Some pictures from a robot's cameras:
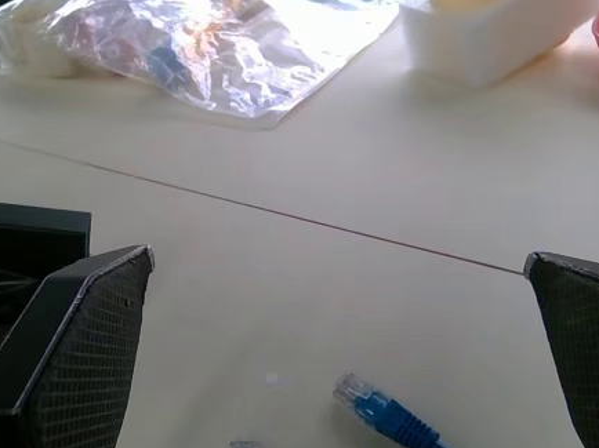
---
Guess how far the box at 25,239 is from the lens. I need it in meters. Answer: I'd say 0.193 m.
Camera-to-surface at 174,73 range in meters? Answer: It's about 0.461 m away.
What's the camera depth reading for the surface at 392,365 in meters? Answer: Its depth is about 0.215 m.
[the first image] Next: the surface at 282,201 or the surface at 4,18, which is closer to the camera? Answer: It's the surface at 282,201.
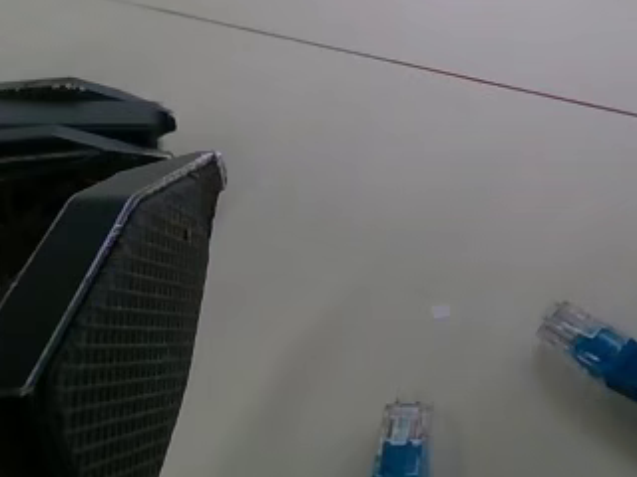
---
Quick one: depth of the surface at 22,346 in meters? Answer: Close to 0.064 m.
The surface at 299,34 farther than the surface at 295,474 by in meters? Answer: 0.157 m, approximately.
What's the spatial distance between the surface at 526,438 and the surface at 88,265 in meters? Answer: Estimated: 0.137 m.
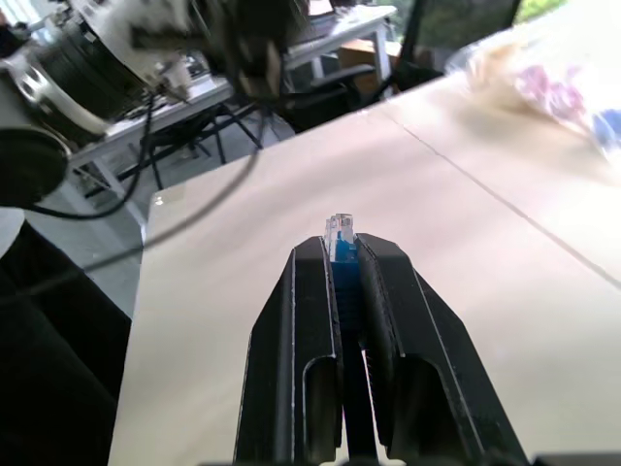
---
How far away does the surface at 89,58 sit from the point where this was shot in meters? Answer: I'd estimate 0.222 m.
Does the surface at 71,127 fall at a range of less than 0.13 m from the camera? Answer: no
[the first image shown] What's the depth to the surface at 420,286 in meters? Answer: Maybe 0.251 m.
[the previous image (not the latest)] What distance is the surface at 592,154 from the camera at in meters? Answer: Somewhere near 0.245 m.
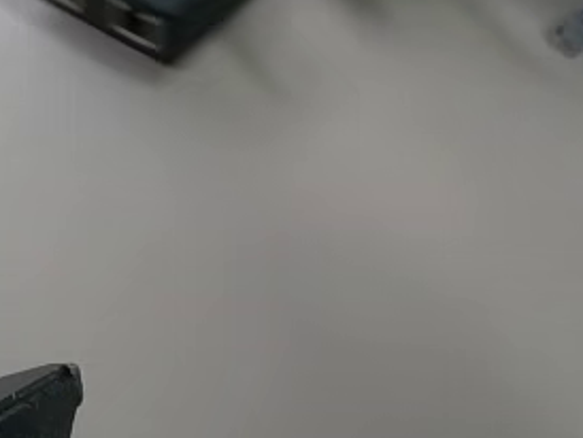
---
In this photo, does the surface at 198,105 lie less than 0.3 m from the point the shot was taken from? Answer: yes
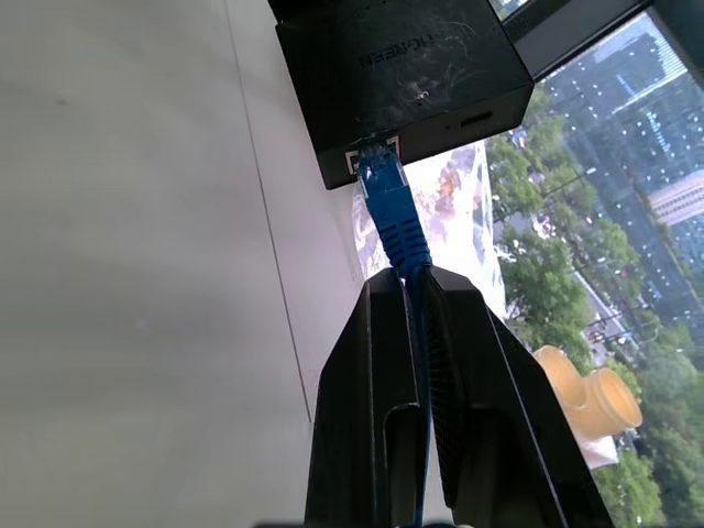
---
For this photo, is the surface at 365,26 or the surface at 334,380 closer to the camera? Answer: The surface at 334,380, by the look of it.
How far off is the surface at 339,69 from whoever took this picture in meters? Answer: Maybe 0.098 m.
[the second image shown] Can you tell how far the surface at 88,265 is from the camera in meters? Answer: The camera is 0.070 m from the surface at 88,265.
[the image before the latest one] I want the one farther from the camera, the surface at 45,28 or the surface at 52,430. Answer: The farther one is the surface at 45,28.
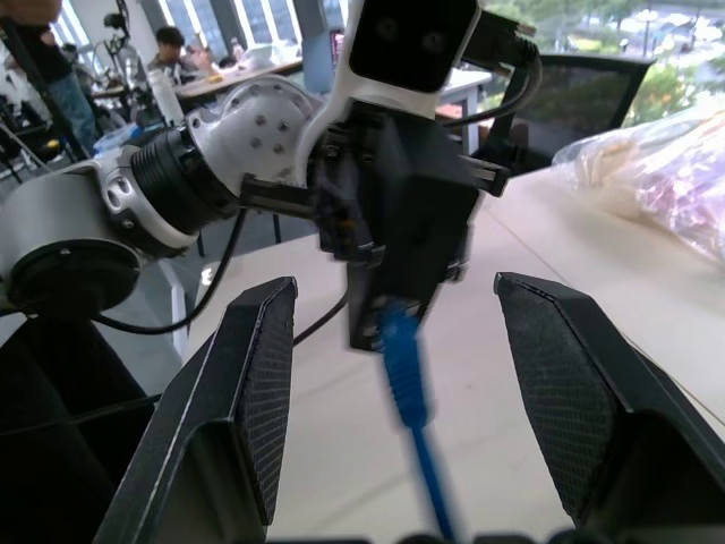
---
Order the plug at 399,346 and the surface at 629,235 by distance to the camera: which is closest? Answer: The plug at 399,346, I think.
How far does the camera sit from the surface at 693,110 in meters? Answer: It's 0.474 m away.
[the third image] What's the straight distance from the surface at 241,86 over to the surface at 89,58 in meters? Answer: ~0.102 m
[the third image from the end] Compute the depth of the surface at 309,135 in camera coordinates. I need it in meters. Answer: Approximately 0.228 m.
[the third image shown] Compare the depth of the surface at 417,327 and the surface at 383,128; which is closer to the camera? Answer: The nearer one is the surface at 417,327.
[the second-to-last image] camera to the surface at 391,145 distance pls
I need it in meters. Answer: Maybe 0.098 m.
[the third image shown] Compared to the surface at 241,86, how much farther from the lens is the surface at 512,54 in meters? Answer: Looks like 0.272 m.
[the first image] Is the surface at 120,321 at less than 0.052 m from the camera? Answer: no
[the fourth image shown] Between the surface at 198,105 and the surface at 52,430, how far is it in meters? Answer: Straight line: 0.149 m.
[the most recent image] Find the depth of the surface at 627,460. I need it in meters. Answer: 0.061 m from the camera.
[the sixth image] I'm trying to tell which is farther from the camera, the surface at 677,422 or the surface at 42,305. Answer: The surface at 42,305 is more distant.
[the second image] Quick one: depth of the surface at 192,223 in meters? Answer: 0.093 m or so.
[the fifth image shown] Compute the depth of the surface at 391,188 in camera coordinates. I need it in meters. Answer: About 0.092 m.
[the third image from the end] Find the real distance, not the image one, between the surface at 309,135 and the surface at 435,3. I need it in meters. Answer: Straight line: 0.063 m.
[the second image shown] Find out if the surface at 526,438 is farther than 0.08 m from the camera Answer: yes
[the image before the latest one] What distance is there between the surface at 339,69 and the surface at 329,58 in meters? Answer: About 0.004 m, straight-line.
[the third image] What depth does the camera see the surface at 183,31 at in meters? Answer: Approximately 0.204 m.
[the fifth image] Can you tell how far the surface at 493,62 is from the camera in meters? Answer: Depth: 0.094 m.
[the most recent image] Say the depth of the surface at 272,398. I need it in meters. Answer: Roughly 0.074 m.
